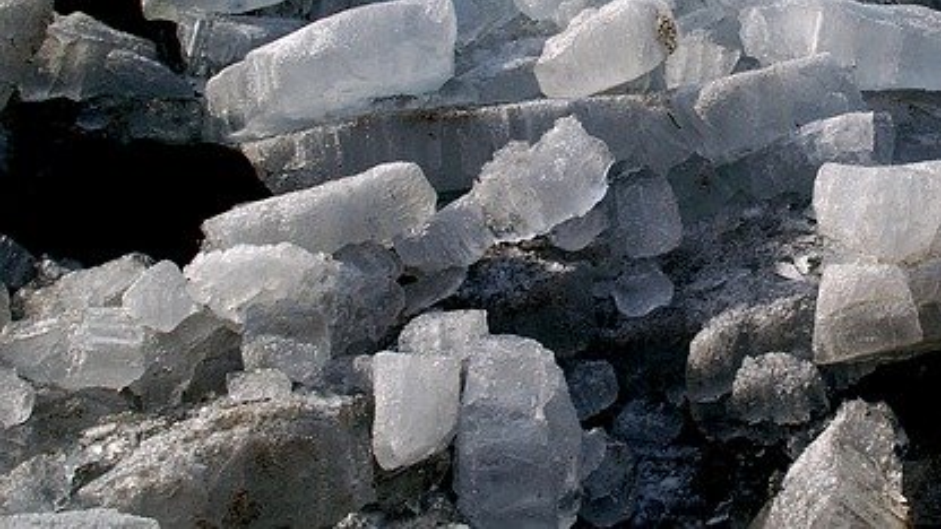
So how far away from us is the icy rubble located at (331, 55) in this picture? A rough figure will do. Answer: About 3.1 m.
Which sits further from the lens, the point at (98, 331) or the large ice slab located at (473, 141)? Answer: The large ice slab located at (473, 141).
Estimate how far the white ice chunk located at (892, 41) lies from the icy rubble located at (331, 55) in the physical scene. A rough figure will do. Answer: About 1.0 m.
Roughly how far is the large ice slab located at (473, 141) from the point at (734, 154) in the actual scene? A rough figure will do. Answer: About 0.4 m.
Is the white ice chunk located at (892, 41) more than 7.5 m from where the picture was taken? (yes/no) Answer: No.
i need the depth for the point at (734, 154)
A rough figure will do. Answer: About 3.0 m.
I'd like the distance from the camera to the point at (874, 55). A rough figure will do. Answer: About 3.2 m.
